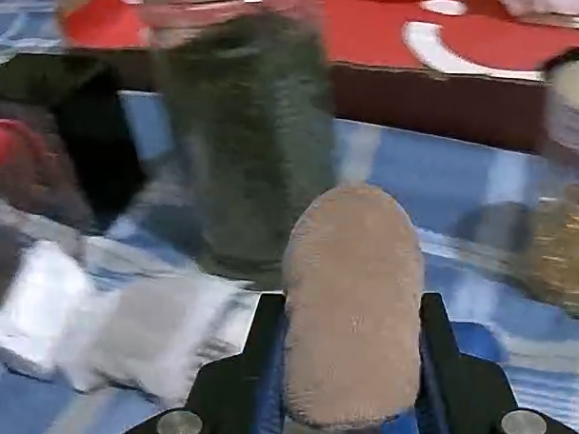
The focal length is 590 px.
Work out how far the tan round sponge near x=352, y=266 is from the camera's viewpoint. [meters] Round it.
0.11 meters or so.
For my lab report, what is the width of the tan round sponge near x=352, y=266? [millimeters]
I'd estimate 23 millimeters.
